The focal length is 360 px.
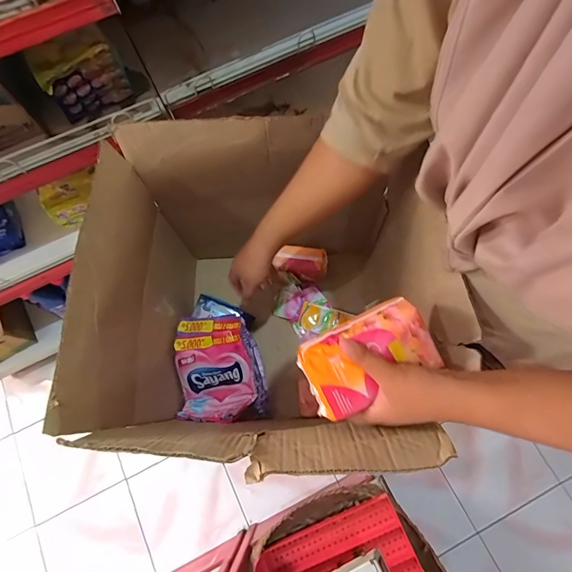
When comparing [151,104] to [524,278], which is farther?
[151,104]

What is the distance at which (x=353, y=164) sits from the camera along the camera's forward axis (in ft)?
1.33

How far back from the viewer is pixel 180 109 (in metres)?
0.75

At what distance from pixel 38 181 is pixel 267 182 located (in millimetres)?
508

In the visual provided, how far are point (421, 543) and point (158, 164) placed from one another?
3.185 feet

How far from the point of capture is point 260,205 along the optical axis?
24.04 inches

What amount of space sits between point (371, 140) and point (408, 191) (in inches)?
5.46

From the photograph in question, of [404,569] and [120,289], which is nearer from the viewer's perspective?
[120,289]

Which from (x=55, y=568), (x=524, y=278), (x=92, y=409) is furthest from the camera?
(x=55, y=568)

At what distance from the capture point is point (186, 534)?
1.06 meters

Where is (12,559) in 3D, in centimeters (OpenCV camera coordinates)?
(-81.9, 82.0, 108.1)

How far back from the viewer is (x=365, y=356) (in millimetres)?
358

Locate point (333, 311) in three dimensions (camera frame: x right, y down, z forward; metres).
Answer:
(0.104, 0.055, 0.783)

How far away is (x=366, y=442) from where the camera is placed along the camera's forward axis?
0.38 metres

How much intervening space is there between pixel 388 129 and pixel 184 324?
1.700 ft

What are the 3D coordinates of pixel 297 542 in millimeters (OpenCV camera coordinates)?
(28, 601, 845)

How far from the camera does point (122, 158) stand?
0.49 m

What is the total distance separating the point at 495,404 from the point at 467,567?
1.02m

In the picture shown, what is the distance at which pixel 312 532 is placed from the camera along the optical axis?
0.85 meters

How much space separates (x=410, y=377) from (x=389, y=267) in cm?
34.6

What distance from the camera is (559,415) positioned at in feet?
0.98

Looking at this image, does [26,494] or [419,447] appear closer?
[419,447]

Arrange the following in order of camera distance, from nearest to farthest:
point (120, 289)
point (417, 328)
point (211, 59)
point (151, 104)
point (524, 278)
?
1. point (524, 278)
2. point (417, 328)
3. point (120, 289)
4. point (151, 104)
5. point (211, 59)
